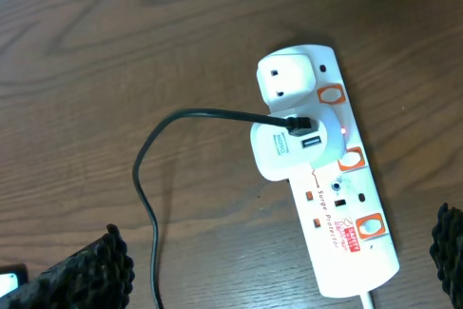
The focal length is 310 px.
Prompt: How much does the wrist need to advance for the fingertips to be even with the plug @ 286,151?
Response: around 13.3cm

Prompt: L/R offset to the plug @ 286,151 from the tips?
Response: right: 1.2cm

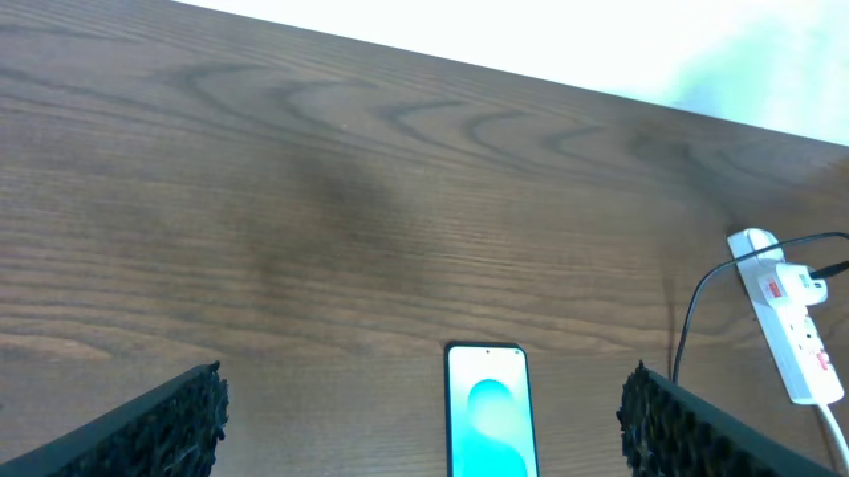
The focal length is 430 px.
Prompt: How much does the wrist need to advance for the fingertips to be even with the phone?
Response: around 20.3cm

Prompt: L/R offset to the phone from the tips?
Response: right: 5.1cm

